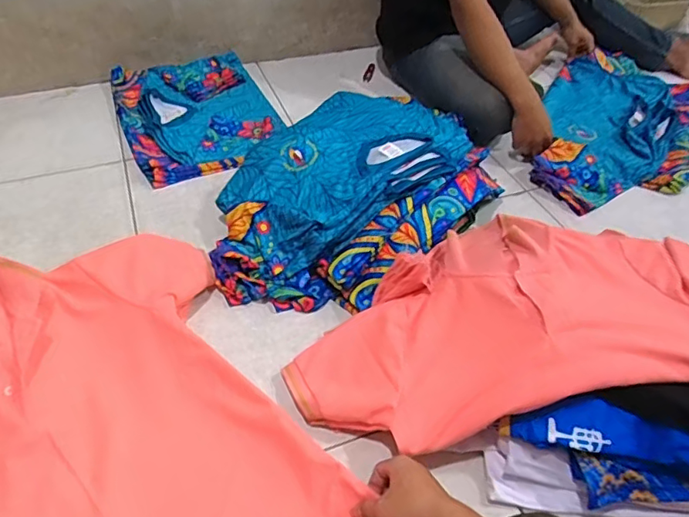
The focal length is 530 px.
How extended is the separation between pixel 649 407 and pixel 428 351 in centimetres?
27.3

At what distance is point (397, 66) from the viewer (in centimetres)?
137.8

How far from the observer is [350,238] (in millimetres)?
878

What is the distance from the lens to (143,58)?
1406 mm

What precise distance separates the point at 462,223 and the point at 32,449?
74.4 centimetres

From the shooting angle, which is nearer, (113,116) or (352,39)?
(113,116)

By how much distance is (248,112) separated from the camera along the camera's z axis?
1319mm

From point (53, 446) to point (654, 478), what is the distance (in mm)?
751

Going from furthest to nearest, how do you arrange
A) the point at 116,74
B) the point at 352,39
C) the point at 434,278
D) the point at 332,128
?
the point at 352,39 > the point at 116,74 > the point at 332,128 > the point at 434,278

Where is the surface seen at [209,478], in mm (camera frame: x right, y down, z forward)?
(-170, 278, 678)

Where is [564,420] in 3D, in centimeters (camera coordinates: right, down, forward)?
(27.0, 19.8, 64.8)

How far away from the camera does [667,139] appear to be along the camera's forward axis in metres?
1.22

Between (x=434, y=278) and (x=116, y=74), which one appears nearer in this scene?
(x=434, y=278)

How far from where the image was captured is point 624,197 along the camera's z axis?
112.6 centimetres

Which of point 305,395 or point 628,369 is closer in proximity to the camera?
point 628,369

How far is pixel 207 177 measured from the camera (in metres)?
1.13

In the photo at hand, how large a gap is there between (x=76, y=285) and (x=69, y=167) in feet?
1.50

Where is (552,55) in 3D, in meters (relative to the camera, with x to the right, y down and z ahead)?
(0.614, -0.598, 1.554)

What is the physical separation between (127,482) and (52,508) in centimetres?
8.5

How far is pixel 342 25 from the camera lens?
1.51 metres

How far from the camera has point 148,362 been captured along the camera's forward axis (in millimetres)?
773

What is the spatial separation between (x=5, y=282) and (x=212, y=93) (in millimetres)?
768

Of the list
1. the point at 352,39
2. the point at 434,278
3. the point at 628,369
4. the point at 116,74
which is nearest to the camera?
the point at 628,369
